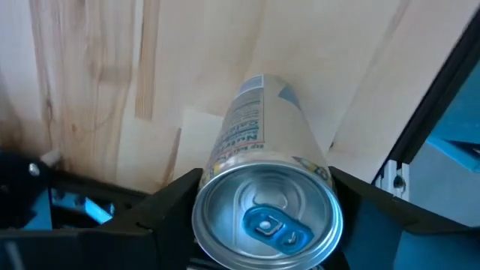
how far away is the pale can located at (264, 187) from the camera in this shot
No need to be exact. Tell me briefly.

8 cm.

